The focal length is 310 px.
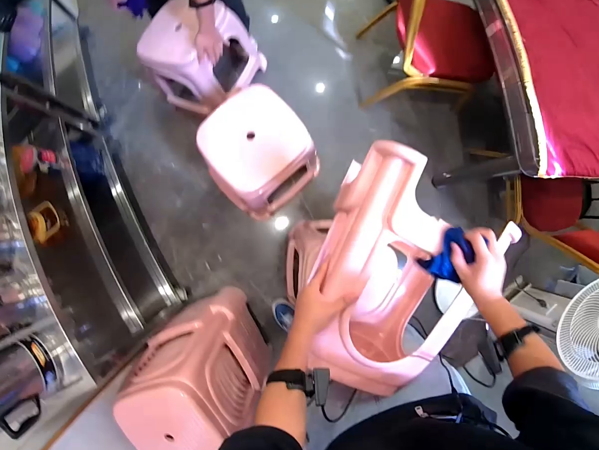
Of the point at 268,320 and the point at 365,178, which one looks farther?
the point at 268,320

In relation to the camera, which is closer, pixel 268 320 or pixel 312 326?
pixel 312 326

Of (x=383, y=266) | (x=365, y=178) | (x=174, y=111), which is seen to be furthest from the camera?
(x=174, y=111)

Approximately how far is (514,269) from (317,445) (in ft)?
4.473

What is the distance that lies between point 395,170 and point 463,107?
1.079 meters

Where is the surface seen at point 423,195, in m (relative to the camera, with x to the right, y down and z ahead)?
(0.586, -0.146, 1.376)

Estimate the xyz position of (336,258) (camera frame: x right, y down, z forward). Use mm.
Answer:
(73, 66, 606)

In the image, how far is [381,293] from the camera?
2.920ft

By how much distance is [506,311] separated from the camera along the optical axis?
1.380ft

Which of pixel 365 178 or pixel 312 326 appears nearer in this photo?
pixel 312 326

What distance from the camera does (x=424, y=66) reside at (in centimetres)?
91.5

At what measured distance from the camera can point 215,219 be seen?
129.3 centimetres

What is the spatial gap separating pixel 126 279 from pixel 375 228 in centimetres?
116.1

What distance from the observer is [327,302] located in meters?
0.569

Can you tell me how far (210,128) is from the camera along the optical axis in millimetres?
862

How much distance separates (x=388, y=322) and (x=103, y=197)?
4.070 feet

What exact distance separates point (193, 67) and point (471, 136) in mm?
1274

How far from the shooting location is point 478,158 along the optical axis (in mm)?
1166

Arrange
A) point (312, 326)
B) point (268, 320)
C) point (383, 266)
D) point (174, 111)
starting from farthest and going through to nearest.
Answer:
point (268, 320) → point (174, 111) → point (383, 266) → point (312, 326)

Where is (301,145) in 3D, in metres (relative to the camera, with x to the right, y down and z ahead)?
(0.002, -0.236, 0.895)

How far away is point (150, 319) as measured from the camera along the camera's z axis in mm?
1030

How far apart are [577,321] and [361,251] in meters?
0.651

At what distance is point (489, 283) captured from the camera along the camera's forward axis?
45.9cm
